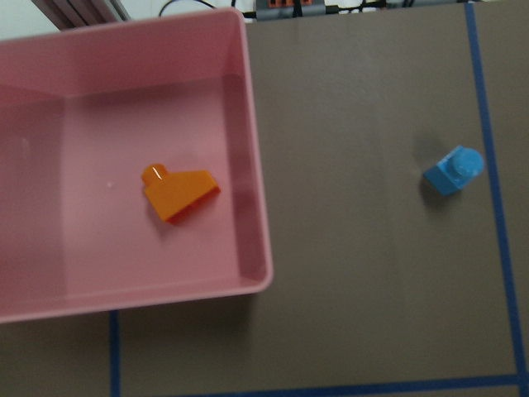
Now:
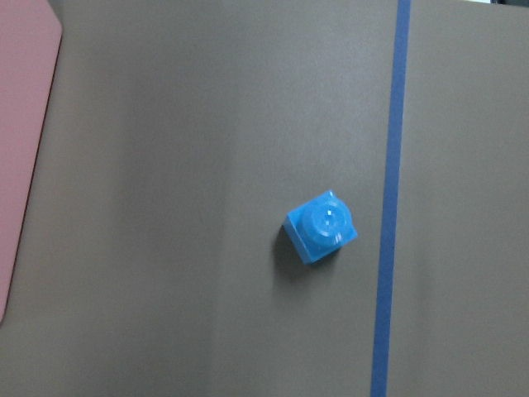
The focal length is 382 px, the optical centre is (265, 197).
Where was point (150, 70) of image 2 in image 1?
[310, 91]
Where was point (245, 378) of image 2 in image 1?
[422, 271]
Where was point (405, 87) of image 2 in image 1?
[482, 69]
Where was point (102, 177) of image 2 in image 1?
[300, 166]
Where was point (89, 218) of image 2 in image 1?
[300, 193]
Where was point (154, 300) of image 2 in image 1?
[354, 235]
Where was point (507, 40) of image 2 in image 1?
out of view
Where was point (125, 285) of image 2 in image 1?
[334, 230]
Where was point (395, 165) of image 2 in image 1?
[487, 123]
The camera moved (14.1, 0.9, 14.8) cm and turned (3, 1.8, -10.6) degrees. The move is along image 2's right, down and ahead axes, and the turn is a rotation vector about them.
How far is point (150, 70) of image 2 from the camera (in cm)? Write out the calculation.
In image 1: (310, 91)
Lens distortion: small
With the camera's turn undone = (310, 91) rotated by (-3, -1.8, 10.6) degrees = (314, 121)
Disparity in x = 314 − 150 = 164 px
Pixels from centre = 314 − 265 = 49 px
Depth = (focal length × move right − pixels from centre × move ahead) / disparity = (382 × 14.1 − 49 × 14.8) / 164 = (5386.2 − 725.2) / 164 = 4661 / 164 = 28.4 cm
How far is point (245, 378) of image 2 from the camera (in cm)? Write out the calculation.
In image 1: (422, 271)
Lens distortion: small
With the camera's turn undone = (422, 271) rotated by (-3, -1.8, 10.6) degrees = (392, 318)
Disparity in x = 392 − 245 = 147 px
Pixels from centre = 392 − 265 = 127 px
Depth = (focal length × move right − pixels from centre × move ahead) / disparity = (382 × 14.1 − 127 × 14.8) / 147 = (5386.2 − 1879.6) / 147 = 3506.6 / 147 = 23.9 cm
